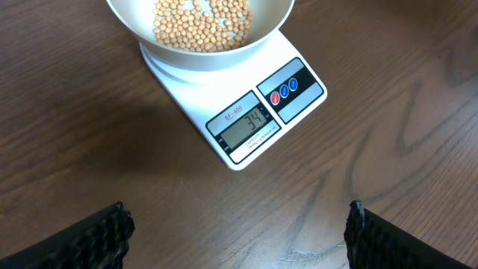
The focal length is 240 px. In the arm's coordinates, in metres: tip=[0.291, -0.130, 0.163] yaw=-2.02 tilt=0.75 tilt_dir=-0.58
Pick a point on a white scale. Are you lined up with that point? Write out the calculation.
White scale: pixel (246, 112)
Going straight down, the gripper lands at: (220, 210)
Offset right in the picture: about 0.025 m
Offset up in the picture: about 0.105 m
Picture right, in the arm's axes = (cos(yaw), sin(yaw)) = (cos(-2.02), sin(-2.02)) = (-0.434, -0.901)
Picture up, in the arm's axes = (-sin(yaw), cos(yaw)) = (0.901, -0.434)
Move = offset right * picture right + offset up * picture up = 0.025 * (-0.434, -0.901) + 0.105 * (0.901, -0.434) = (0.084, -0.068) m
New position = tip + move = (0.291, -0.130) + (0.084, -0.068) = (0.375, -0.198) m
Length of the move = sqrt(0.084^2 + (-0.068)^2) = 0.108 m
Lined up (within 0.02 m)? 0.108 >= 0.02, so no
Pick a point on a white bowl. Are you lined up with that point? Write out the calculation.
White bowl: pixel (193, 55)
Going straight down, the gripper lands at: (220, 210)
Offset right in the picture: about -0.030 m
Offset up in the picture: about 0.119 m
Picture right, in the arm's axes = (cos(yaw), sin(yaw)) = (cos(-2.02), sin(-2.02)) = (-0.434, -0.901)
Picture up, in the arm's axes = (-sin(yaw), cos(yaw)) = (0.901, -0.434)
Move = offset right * picture right + offset up * picture up = -0.030 * (-0.434, -0.901) + 0.119 * (0.901, -0.434) = (0.120, -0.025) m
New position = tip + move = (0.291, -0.130) + (0.120, -0.025) = (0.411, -0.155) m
Length of the move = sqrt(0.120^2 + (-0.025)^2) = 0.123 m
Lined up (within 0.02 m)? 0.123 >= 0.02, so no
